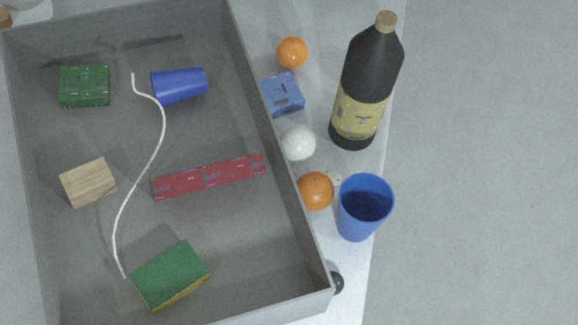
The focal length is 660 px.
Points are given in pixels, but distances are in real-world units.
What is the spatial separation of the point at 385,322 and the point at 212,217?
926 mm

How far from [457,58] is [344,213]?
4.858 ft

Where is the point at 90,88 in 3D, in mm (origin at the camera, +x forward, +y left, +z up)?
(1179, 359, 133)

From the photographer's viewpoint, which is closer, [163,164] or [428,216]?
[163,164]

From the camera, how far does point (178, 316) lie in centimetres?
102.4

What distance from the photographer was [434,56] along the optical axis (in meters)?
2.334

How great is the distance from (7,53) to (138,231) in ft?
1.253

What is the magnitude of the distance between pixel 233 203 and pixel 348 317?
0.890 feet

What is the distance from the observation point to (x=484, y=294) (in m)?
1.923

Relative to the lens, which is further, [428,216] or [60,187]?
[428,216]

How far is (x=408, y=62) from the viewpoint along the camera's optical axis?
231.2 cm

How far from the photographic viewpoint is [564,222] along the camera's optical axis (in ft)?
6.750

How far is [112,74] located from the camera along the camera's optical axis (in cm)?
123.2

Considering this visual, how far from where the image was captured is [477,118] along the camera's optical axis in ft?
7.283

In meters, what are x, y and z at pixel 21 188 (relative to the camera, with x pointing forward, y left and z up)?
(1.109, 0.457, -0.045)

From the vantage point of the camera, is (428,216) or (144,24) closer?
(144,24)

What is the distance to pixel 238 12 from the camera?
4.367 feet
